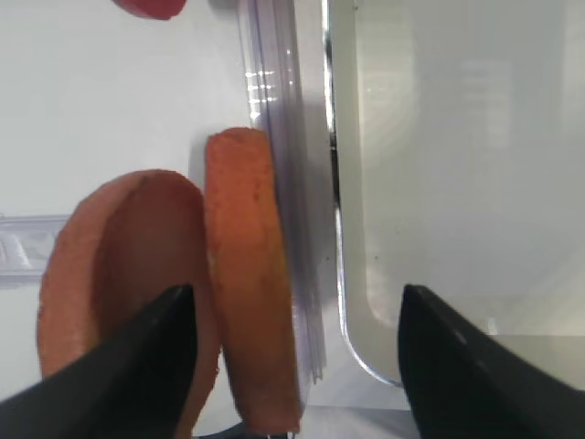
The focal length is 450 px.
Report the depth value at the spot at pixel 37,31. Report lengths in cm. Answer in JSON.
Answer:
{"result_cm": 18.8}
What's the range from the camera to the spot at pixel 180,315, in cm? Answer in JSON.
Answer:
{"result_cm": 10.3}
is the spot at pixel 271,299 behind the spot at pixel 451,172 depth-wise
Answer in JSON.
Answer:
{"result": false}
